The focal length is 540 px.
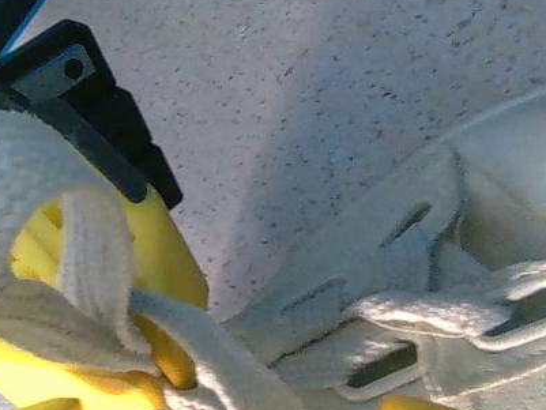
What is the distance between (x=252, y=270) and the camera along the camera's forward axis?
0.236 m

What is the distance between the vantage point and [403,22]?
9.57 inches

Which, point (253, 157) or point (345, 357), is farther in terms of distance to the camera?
point (253, 157)

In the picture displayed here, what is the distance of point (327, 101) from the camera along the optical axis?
0.821 feet

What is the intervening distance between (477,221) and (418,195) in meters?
0.018

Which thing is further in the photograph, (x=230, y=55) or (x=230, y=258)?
(x=230, y=55)

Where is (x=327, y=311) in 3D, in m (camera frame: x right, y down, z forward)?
(0.013, 0.026, 0.129)

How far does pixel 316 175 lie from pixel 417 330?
12.1 centimetres

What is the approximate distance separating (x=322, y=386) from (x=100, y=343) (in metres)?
0.061

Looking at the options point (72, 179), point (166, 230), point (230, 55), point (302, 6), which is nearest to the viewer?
point (72, 179)

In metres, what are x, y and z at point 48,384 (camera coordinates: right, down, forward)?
(-0.041, 0.033, 0.093)

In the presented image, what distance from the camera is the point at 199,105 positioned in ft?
1.015

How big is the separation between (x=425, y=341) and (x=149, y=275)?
0.063 metres

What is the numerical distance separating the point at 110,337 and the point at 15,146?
0.037m

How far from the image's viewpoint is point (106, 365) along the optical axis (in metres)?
0.084

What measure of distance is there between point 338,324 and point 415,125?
0.372 ft

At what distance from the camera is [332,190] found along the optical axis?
228 millimetres

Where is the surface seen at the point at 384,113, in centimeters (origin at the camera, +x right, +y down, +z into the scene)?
(4.6, -3.8, 22.9)

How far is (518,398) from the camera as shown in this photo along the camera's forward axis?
11.4 cm

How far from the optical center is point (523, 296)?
11.8 cm

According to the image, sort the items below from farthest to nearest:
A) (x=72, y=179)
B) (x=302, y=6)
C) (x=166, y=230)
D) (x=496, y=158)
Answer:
(x=302, y=6)
(x=496, y=158)
(x=166, y=230)
(x=72, y=179)

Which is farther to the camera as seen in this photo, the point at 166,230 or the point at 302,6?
the point at 302,6

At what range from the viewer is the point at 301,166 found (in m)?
0.244
